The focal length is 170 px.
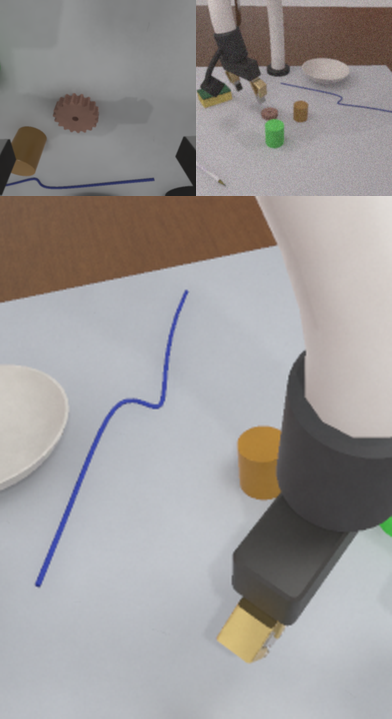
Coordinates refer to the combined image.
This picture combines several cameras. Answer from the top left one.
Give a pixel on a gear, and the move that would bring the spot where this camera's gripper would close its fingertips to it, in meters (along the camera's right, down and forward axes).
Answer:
(78, 110), offset (-0.020, -0.019, 0.066)

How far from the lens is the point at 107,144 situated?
22.9 cm

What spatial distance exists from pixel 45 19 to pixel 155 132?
0.559 feet

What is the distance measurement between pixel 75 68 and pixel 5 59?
0.222 ft

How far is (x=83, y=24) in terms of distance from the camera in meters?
0.127

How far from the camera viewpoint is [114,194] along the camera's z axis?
0.344 metres

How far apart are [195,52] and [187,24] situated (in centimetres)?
2.5

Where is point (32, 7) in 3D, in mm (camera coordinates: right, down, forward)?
(-49, -68, 121)

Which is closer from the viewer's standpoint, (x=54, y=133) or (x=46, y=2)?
(x=46, y=2)

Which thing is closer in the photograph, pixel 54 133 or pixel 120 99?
pixel 120 99

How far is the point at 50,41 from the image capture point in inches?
5.42

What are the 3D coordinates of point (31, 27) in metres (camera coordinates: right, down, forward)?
(-0.055, -0.057, 0.131)

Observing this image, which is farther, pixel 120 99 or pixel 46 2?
pixel 120 99

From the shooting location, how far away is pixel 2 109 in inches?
7.75

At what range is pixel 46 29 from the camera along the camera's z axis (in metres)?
0.131

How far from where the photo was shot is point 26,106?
19.1cm

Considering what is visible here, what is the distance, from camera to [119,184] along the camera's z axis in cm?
31.1
